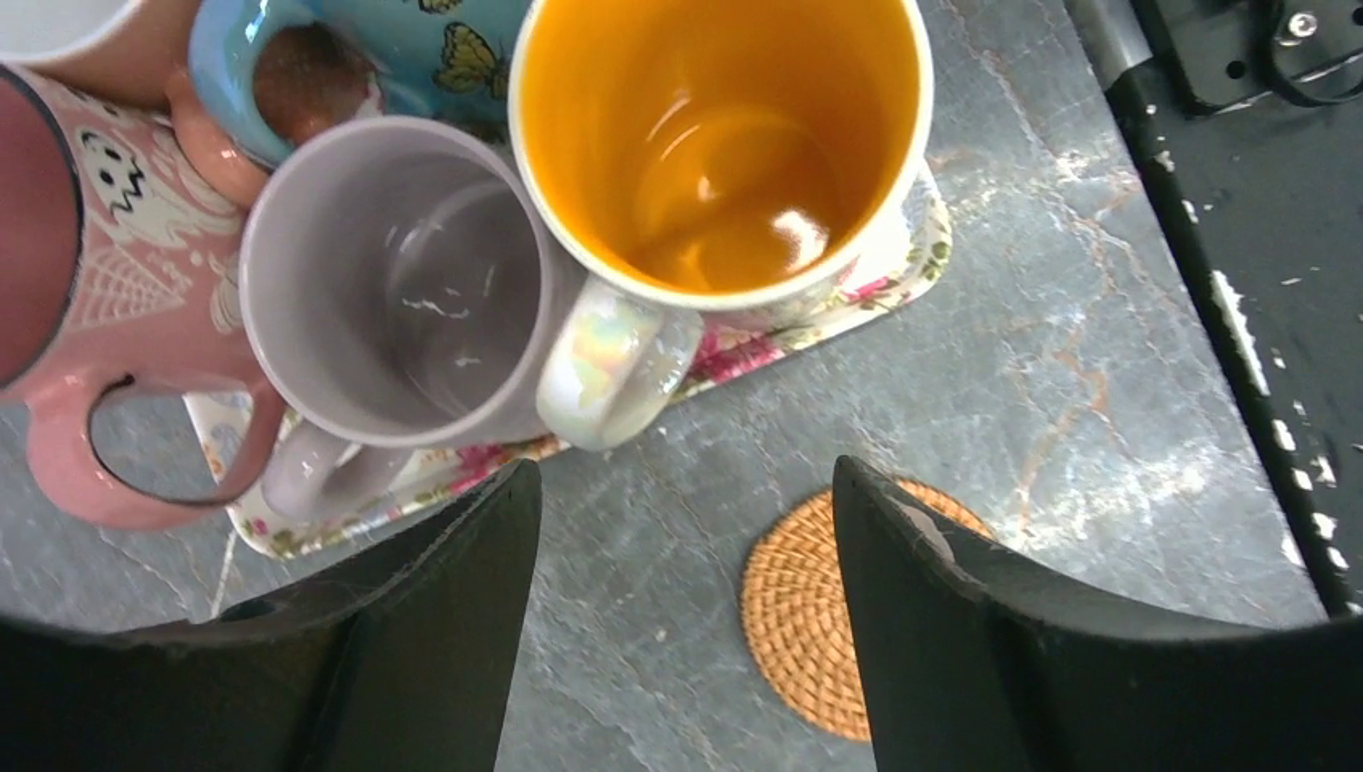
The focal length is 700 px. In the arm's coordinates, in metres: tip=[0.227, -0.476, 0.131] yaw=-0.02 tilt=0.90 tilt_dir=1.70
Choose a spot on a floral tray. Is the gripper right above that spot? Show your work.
Floral tray: at (896, 272)
Spot straight below the gripper: (742, 437)
Offset right in the picture: about 0.057 m
Offset up in the picture: about 0.060 m
Picture right, in the arm's axes = (cos(yaw), sin(yaw)) = (cos(-0.02), sin(-0.02)) = (1.000, -0.020)
Picture up, in the arm's axes = (-sin(yaw), cos(yaw)) = (0.020, 1.000)
Move = offset right * picture right + offset up * picture up = 0.057 * (1.000, -0.020) + 0.060 * (0.020, 1.000) = (0.058, 0.059) m
Target = tip + move = (0.227, -0.476) + (0.058, 0.059) = (0.285, -0.417) m
Distance to move = sqrt(0.058^2 + 0.059^2) = 0.083 m
Lined up (within 0.02 m)? 0.083 >= 0.02, so no
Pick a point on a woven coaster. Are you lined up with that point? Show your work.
Woven coaster: at (798, 628)
Spot straight below the gripper: (742, 437)
Offset right in the picture: about 0.021 m
Offset up in the picture: about -0.071 m
Picture right, in the arm's axes = (cos(yaw), sin(yaw)) = (cos(-0.02), sin(-0.02)) = (1.000, -0.020)
Picture up, in the arm's axes = (-sin(yaw), cos(yaw)) = (0.020, 1.000)
Move = offset right * picture right + offset up * picture up = 0.021 * (1.000, -0.020) + (-0.071) * (0.020, 1.000) = (0.020, -0.071) m
Target = tip + move = (0.227, -0.476) + (0.020, -0.071) = (0.247, -0.547) m
Distance to move = sqrt(0.020^2 + (-0.071)^2) = 0.074 m
Lined up (within 0.02 m)? 0.074 >= 0.02, so no
